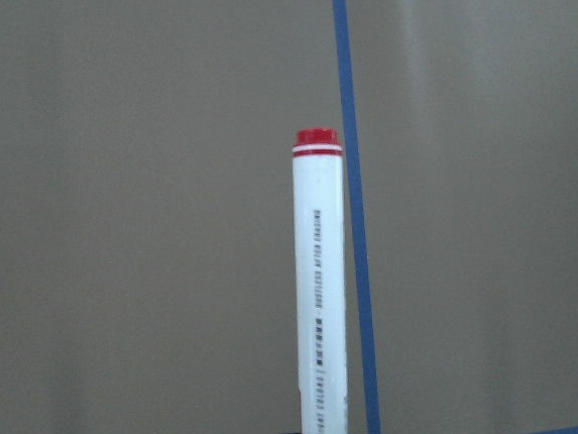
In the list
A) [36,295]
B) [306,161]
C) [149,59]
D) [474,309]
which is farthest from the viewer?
[474,309]

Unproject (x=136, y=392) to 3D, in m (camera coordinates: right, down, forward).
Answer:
(-0.103, 0.118, 0.318)

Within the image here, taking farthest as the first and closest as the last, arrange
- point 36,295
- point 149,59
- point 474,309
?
point 474,309 → point 149,59 → point 36,295

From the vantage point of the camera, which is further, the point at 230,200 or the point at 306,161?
the point at 230,200

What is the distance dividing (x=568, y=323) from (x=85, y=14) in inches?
16.93

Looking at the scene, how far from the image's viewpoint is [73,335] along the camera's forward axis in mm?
313

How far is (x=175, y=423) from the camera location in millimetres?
320

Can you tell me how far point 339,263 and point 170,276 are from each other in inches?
8.64

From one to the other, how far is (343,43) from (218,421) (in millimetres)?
289

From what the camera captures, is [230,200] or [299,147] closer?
[299,147]

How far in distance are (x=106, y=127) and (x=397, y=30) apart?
230mm

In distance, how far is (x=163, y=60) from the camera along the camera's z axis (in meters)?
0.333

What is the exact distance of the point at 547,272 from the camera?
0.370 meters

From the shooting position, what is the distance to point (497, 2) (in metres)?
0.376

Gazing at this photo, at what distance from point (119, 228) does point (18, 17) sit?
16.0 cm

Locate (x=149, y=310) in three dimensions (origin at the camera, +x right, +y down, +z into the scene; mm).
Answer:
(-95, 64, 322)

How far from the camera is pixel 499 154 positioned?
36.9cm

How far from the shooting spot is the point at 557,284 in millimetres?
370

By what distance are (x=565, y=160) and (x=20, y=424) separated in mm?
444

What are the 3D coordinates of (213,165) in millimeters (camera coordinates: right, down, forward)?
(-54, -37, 334)

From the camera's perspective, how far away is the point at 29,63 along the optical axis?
1.043 ft

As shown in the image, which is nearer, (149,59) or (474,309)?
(149,59)

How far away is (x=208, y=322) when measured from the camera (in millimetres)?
327
